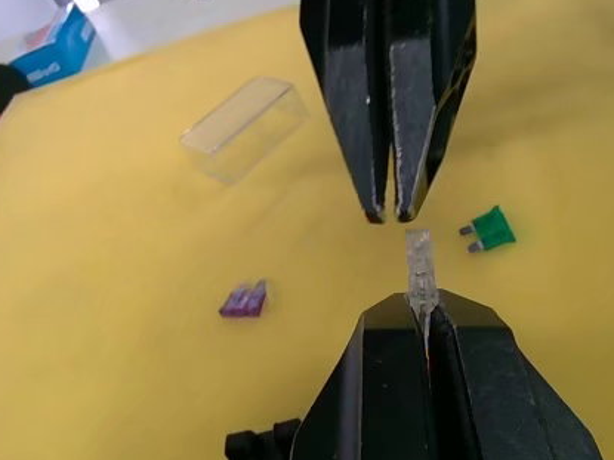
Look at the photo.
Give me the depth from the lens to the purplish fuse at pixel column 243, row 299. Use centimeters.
24.8 cm
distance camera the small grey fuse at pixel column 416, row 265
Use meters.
0.096 m
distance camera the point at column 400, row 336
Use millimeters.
73 mm
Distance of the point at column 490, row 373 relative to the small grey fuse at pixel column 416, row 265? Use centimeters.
3.1 cm
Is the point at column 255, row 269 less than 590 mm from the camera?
Yes
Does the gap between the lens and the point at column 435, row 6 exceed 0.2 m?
No
